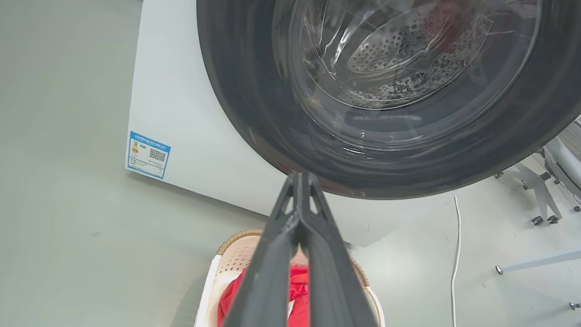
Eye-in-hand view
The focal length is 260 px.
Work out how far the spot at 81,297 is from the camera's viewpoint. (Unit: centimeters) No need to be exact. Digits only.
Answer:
40
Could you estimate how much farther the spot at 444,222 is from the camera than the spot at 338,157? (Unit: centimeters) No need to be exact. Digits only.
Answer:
61
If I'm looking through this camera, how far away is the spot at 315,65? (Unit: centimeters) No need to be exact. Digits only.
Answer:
36
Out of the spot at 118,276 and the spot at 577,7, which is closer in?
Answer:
spot at 577,7
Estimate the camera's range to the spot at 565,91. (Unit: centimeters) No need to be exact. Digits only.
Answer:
29
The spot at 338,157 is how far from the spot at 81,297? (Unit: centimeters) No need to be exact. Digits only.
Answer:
45
